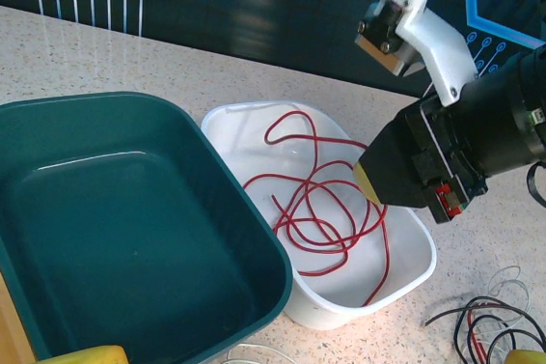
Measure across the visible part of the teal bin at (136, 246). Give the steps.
True size ≈ 16.7 cm
Edge pixels: (8, 285), (226, 167)
Apparent size = √((226 − 8)² + (285 − 167)²) = 248 px
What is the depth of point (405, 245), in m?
0.39
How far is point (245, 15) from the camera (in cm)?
52.3
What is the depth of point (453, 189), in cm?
20.7
